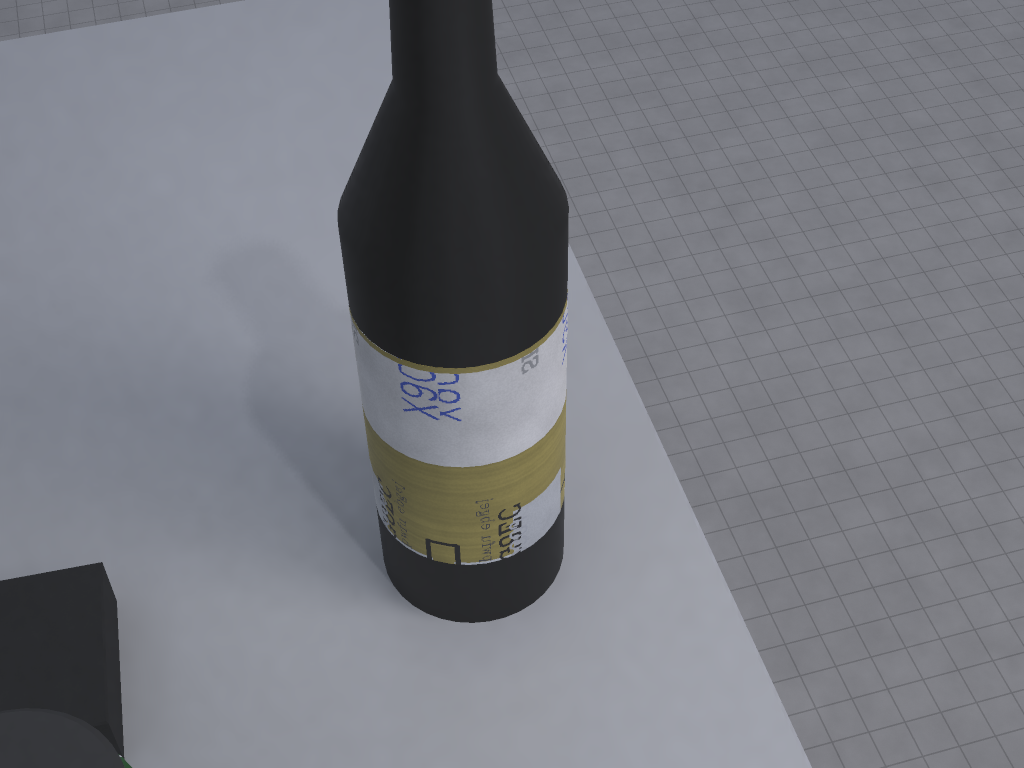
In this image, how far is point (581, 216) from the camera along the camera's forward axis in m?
1.829

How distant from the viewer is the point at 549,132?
6.375ft

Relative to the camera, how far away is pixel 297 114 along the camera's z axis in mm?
827

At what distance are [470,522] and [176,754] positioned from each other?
143 mm

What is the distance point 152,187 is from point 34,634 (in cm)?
29.9

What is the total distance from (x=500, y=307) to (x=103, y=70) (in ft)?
1.570

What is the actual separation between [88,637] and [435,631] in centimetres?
13.4

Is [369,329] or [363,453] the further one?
[363,453]

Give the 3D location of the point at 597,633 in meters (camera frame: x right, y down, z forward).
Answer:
(0.034, 0.100, 0.593)

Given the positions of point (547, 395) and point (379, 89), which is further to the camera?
point (379, 89)

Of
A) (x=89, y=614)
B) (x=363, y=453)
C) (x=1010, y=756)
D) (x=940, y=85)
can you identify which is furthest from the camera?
(x=940, y=85)

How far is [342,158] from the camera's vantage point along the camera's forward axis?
800 mm

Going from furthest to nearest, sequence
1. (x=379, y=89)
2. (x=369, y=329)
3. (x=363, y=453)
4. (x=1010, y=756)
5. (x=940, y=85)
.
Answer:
1. (x=940, y=85)
2. (x=1010, y=756)
3. (x=379, y=89)
4. (x=363, y=453)
5. (x=369, y=329)

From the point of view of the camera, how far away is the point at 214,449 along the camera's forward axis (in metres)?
0.662

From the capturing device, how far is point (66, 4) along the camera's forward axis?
7.108 ft

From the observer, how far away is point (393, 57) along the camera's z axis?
1.430 ft

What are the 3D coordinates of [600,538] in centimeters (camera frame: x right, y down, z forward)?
(3.7, 6.5, 62.5)

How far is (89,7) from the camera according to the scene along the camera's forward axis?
2.160 meters

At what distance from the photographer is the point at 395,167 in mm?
450

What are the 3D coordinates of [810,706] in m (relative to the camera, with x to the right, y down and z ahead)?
(0.275, 0.297, 1.361)

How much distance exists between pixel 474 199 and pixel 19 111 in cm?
47.6

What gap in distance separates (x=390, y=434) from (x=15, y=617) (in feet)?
0.555
